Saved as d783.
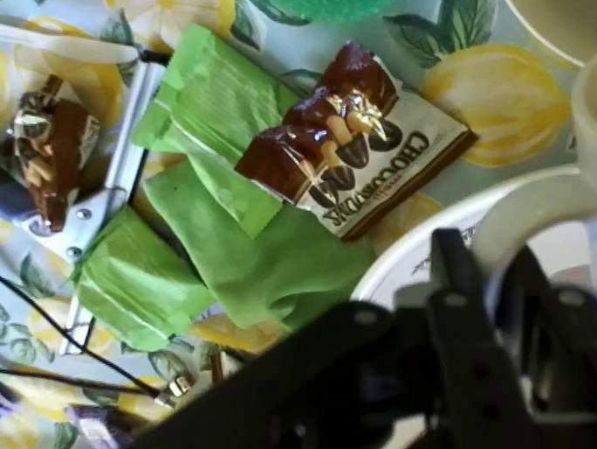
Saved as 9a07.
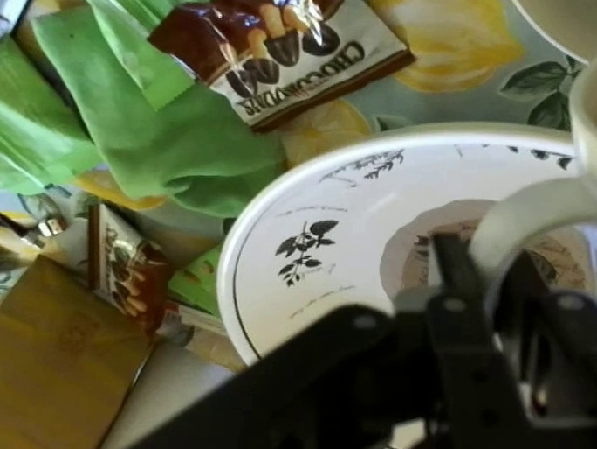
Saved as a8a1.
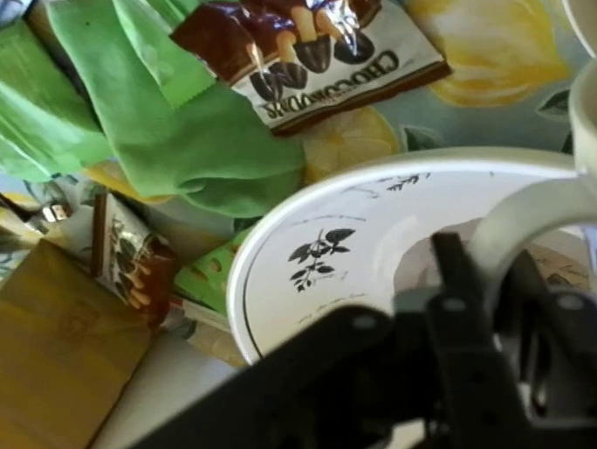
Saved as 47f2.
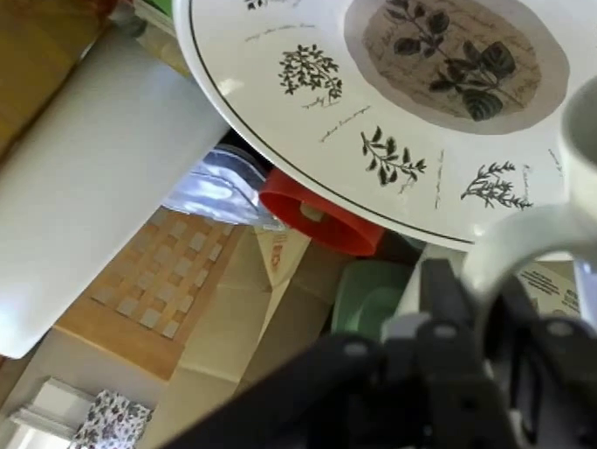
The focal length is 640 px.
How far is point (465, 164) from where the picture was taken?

45.2 cm

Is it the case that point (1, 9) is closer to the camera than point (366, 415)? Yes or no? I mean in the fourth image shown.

no

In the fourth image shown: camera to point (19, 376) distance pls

160.8 cm

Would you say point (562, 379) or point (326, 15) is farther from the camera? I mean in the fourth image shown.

point (326, 15)

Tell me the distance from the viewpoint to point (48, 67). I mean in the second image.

40.0 cm

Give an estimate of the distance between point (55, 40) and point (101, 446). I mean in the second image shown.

31.5 cm

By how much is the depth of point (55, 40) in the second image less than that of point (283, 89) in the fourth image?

8.0 cm

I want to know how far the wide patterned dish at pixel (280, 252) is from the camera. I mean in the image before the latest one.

37.4 cm

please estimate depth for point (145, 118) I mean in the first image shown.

38.5 cm

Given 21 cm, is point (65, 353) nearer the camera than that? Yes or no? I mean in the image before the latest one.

no

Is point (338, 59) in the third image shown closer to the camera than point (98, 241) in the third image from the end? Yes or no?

yes

